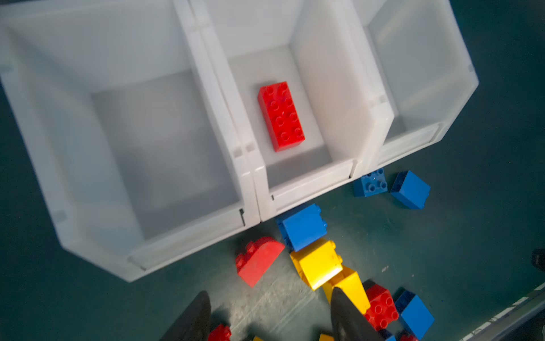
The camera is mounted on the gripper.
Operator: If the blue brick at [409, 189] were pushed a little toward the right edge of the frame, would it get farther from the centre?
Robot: yes
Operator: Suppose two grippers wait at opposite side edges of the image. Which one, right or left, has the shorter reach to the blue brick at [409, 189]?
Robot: right
